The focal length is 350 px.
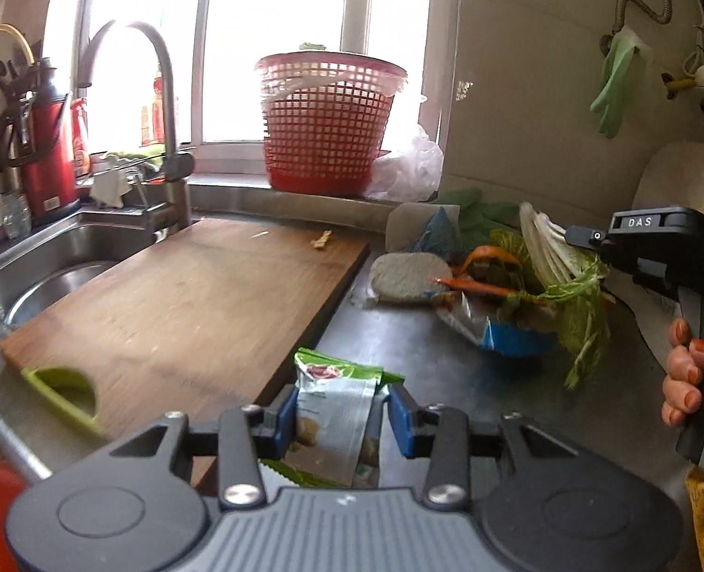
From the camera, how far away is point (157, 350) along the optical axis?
227mm

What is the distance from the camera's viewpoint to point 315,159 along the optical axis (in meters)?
0.469

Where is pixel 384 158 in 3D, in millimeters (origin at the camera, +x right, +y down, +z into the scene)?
(49, -193, 500)

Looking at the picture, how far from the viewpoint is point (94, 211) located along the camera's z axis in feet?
1.983

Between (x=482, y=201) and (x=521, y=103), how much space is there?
0.534ft

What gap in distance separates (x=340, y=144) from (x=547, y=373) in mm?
386

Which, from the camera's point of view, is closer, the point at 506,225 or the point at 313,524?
the point at 313,524

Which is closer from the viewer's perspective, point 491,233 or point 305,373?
point 305,373

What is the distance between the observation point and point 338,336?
0.295 meters

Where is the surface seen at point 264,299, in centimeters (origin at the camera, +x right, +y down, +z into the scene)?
(-7.8, 1.2, 30.4)

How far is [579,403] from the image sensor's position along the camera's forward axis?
233mm

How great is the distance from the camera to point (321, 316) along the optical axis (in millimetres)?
302

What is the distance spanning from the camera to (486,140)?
0.442 meters

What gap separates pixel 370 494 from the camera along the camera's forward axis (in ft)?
0.188

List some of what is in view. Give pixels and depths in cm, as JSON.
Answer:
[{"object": "sink", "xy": [54, 268], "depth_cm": 53.8}, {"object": "wooden board", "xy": [193, 301], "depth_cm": 29.2}, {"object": "steel worktop", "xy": [422, 358], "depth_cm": 27.6}, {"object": "leaf", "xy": [566, 273], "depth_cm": 24.6}, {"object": "red basket", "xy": [326, 125], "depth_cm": 43.9}]

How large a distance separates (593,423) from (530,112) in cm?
40.5

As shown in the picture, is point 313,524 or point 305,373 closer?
point 313,524

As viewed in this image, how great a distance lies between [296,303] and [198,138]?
0.605 m
